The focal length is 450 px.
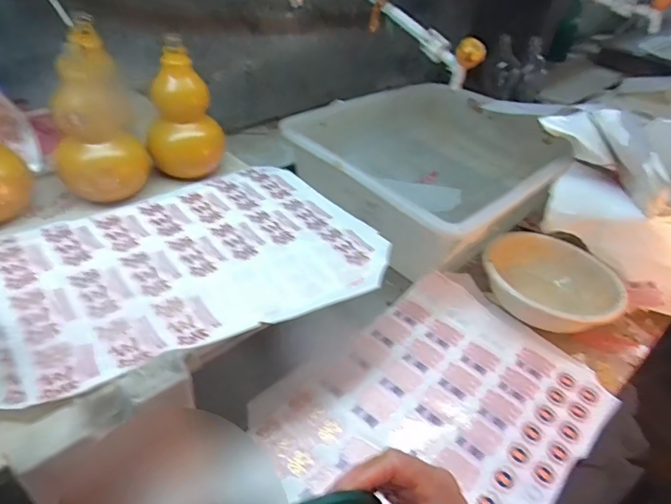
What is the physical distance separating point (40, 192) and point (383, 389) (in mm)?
502

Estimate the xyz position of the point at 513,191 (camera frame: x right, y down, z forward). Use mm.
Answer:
(301, -103, 764)

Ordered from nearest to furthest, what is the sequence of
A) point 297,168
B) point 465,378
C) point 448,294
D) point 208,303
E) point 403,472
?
point 403,472, point 208,303, point 465,378, point 448,294, point 297,168

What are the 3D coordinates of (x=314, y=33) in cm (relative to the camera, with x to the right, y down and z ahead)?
(-5.0, -51.2, 106.1)

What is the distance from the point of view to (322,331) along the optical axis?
585 mm

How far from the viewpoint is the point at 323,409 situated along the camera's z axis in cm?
52.7

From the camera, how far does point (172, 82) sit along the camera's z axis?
55.6 cm

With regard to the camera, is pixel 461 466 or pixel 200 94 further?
pixel 200 94

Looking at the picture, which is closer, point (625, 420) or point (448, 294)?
point (448, 294)

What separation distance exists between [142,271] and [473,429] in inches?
15.95

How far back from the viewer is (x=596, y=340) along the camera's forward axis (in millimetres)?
645

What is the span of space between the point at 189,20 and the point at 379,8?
0.354 m

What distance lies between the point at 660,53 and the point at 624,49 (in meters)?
0.207

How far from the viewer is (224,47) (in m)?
0.902

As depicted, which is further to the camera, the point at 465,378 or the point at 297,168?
the point at 297,168

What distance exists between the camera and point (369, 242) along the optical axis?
21.96 inches

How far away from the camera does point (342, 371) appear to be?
560mm

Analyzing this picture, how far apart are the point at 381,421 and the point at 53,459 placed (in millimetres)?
323

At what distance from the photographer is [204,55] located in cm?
89.6

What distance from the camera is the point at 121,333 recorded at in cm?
41.8

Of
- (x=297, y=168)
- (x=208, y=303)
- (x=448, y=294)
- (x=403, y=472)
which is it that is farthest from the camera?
(x=297, y=168)

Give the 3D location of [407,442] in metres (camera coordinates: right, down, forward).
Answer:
(0.079, 0.208, 0.494)

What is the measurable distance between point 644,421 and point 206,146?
1.481 metres
